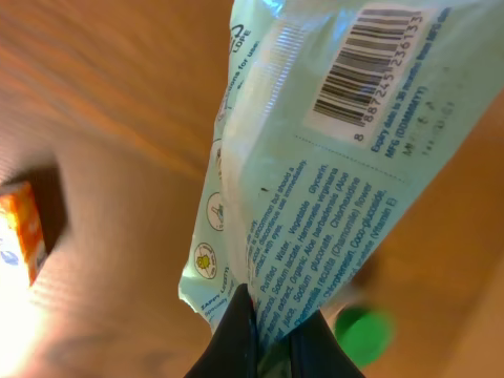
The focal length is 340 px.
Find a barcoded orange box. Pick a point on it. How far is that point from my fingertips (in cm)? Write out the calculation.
Where the fingertips would meet: pixel (266, 312), depth ≈ 9.5 cm
Barcoded orange box: pixel (7, 213), depth ≈ 25.8 cm
Ahead = object depth - fingertip depth = 25.8 - 9.5 = 16.3 cm
Right of the fingertips ≈ -19.8 cm
Down from the fingertips ≈ -1.5 cm
Straight-line distance = sqrt(ahead^2 + right^2 + down^2) = sqrt(16.3^2 + (-19.8)^2 + (-1.5)^2) = 25.7 cm
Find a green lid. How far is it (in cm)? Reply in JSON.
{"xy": [364, 327], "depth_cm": 37.5}
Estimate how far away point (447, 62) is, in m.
0.07
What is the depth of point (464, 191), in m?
0.51
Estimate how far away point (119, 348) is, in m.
0.35
